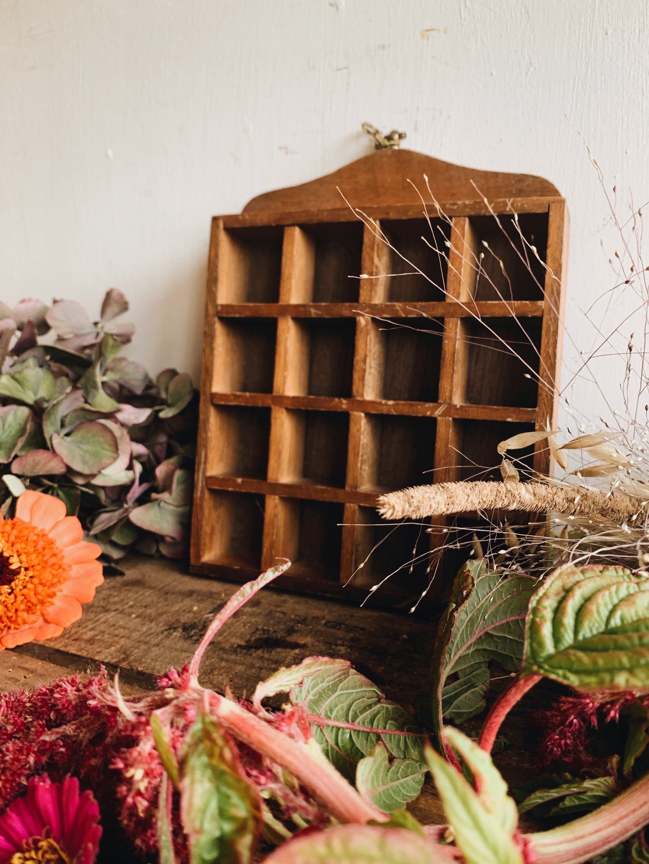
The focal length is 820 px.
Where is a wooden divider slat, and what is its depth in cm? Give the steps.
Pixel: (382, 309)
Opposite edges: (217, 309), (543, 309)
Size in pixels = 543 − 217 = 326 px
Real size ≈ 17.8 cm
Distance from the camera = focal length × real size / size in pixels = 820 × 17.8 / 326 = 44.8 cm
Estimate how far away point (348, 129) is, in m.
0.514
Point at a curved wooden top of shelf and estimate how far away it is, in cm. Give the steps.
Pixel: (395, 188)
Opposite edges: (245, 207), (548, 180)
Size in pixels = √((548 − 245)² + (207 − 180)²) = 304 px
Real size ≈ 18.0 cm
Distance from the camera = focal length × real size / size in pixels = 820 × 18.0 / 304 = 48.6 cm
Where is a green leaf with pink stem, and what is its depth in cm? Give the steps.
Pixel: (476, 639)
Opposite edges: (440, 739), (501, 575)
Size in pixels = √((501 − 440)² + (739 − 575)²) = 175 px
Real size ≈ 6.8 cm
Distance from the camera = focal length × real size / size in pixels = 820 × 6.8 / 175 = 31.9 cm
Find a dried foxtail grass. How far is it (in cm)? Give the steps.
Pixel: (507, 501)
Opposite edges: (381, 498), (645, 504)
Size in pixels = √((645 − 381)² + (504 − 498)²) = 264 px
Real size ≈ 11.6 cm
Distance from the camera = focal length × real size / size in pixels = 820 × 11.6 / 264 = 36.0 cm
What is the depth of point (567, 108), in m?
0.464
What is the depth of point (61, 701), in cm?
26.9
